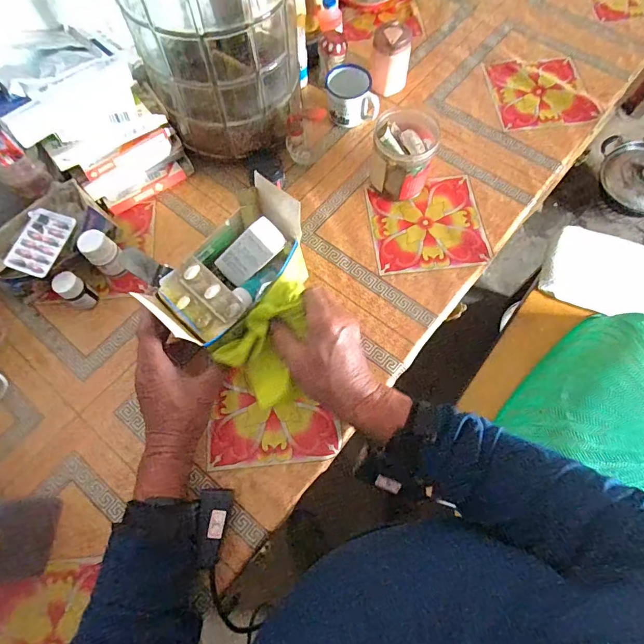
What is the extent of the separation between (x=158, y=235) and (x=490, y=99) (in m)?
0.557

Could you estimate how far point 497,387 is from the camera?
3.363 feet

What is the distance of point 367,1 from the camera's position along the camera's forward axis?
69.5 centimetres

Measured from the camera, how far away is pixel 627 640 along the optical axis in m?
0.271

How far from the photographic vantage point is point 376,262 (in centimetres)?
55.5

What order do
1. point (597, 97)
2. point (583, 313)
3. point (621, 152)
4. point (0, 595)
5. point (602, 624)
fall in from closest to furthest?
point (602, 624)
point (0, 595)
point (597, 97)
point (583, 313)
point (621, 152)

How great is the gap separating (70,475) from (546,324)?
101.8 centimetres

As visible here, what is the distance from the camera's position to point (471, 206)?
584 mm

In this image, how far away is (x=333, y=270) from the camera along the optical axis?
0.553m

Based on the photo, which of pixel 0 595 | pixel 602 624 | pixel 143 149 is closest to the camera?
pixel 602 624

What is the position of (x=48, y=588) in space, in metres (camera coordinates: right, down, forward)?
(-0.285, 0.277, 0.426)

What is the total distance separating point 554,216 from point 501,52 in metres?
1.134

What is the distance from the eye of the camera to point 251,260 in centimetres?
44.8

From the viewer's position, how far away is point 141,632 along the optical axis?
1.084ft

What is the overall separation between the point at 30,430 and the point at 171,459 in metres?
0.206

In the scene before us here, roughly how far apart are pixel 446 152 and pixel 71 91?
496 mm

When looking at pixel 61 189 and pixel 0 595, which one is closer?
pixel 0 595

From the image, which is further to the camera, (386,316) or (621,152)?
(621,152)

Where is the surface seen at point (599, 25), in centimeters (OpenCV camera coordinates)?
(46.7, -50.0, 69.0)

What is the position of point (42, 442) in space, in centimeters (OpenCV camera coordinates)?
(-32.5, 14.0, 47.7)

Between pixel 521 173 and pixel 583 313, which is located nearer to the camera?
pixel 521 173

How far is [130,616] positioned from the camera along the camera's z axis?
334 millimetres

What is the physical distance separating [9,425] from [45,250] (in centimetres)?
21.2
